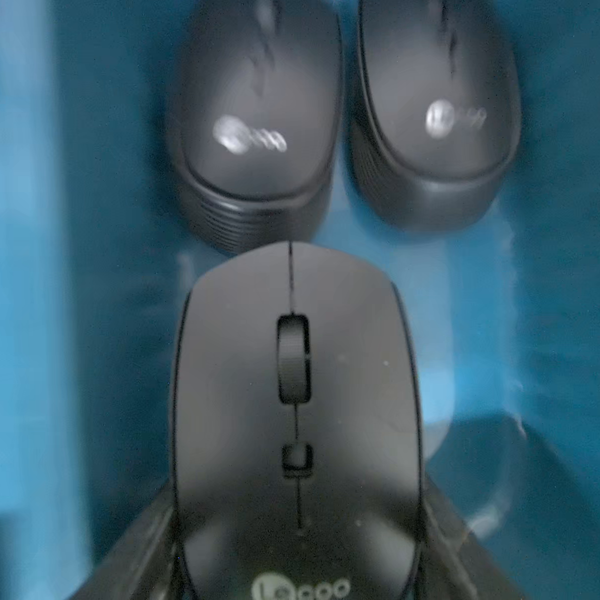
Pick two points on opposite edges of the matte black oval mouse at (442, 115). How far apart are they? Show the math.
True size ~ 6.1 cm
Edge pixels: (355, 115), (520, 115)
Size in pixels = 520 - 355 = 165 px
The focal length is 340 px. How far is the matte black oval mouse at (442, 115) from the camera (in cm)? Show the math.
Distance from the camera = focal length * true size / size in pixels = 340 * 6.1 / 165 = 12.6 cm
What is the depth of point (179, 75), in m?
0.11
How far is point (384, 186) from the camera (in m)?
0.12
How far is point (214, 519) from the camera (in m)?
0.07
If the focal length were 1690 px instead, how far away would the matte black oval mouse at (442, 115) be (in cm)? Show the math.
Distance from the camera = focal length * true size / size in pixels = 1690 * 6.1 / 165 = 62.5 cm
